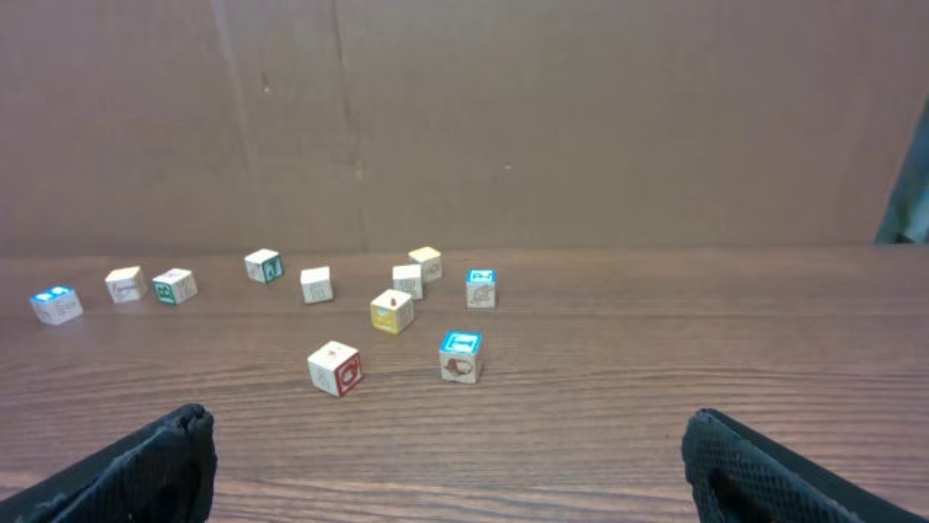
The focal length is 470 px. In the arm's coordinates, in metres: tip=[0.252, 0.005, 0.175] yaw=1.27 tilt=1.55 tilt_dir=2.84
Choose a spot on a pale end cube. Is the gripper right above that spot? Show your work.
Pale end cube: pixel (334, 362)
Where the gripper would land: below the image
Gap right in the image ≈ -0.109 m
Gap up in the image ≈ 0.233 m
Image right, in the arm's axes = (cos(yaw), sin(yaw)) = (cos(1.27), sin(1.27)) = (0.296, 0.955)
Image up, in the arm's axes = (-sin(yaw), cos(yaw)) = (-0.955, 0.296)
Move = gap right × image right + gap up × image up = -0.109 × (0.296, 0.955) + 0.233 × (-0.955, 0.296) = (-0.255, -0.035) m
Target = tip + move = (0.252, 0.005) + (-0.255, -0.035) = (-0.003, -0.030) m
Length of the move = √((-0.255)² + (-0.035)²) = 0.257 m
Lined up (within 0.02 m)? 0.257 ≥ 0.02, so no
